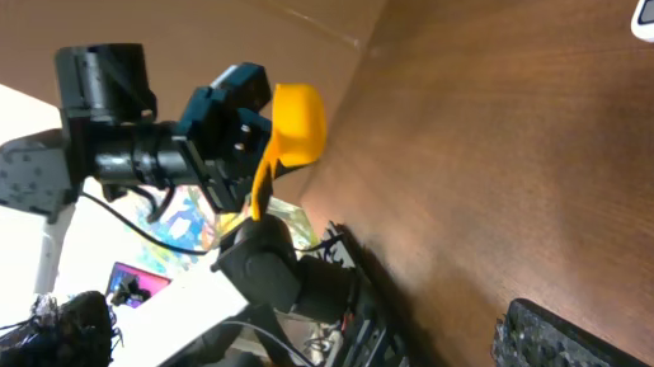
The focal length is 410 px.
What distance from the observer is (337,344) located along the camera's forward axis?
415mm

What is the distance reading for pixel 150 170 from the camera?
0.34m

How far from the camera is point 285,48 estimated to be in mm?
923

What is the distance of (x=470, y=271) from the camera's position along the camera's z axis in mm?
326

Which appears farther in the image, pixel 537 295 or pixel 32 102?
pixel 32 102

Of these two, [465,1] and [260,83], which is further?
[465,1]

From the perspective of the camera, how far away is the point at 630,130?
0.24 metres

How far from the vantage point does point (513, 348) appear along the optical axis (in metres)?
0.09

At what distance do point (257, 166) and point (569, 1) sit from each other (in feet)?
0.93

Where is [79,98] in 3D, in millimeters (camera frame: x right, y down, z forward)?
(-211, -72, 337)

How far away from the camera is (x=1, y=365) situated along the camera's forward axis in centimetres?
6.2

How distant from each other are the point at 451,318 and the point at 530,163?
0.432ft

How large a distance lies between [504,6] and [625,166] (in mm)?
247

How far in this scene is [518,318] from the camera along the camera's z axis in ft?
0.29

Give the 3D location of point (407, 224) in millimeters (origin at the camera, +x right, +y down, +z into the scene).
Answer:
(85, 43, 446)

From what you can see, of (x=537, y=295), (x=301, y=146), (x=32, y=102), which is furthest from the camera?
(x=32, y=102)

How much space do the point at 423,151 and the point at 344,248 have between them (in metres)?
0.15

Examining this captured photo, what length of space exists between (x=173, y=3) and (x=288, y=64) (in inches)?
11.03

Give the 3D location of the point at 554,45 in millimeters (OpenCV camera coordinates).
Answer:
(179, -109, 326)

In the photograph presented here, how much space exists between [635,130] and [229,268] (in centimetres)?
32.3

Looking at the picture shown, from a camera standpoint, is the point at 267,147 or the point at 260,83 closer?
the point at 267,147

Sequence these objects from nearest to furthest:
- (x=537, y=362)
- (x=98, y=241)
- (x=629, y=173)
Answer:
(x=537, y=362)
(x=629, y=173)
(x=98, y=241)

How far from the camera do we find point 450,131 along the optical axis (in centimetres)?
42.9
